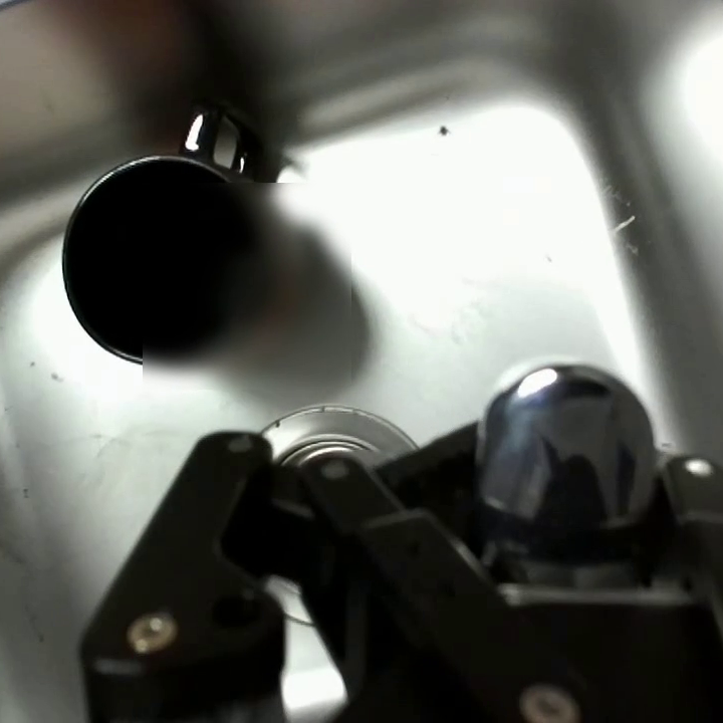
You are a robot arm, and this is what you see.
The arm must reach the black mug at (152, 255), starting from the drain at (327, 433); which direction across the image is that, right or left? Format: JSON
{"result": "left"}
Measuring sideways from the black mug at (152, 255), which edge of the frame, left or right, could a ruler reach in the shortest distance? Format: JSON
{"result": "left"}
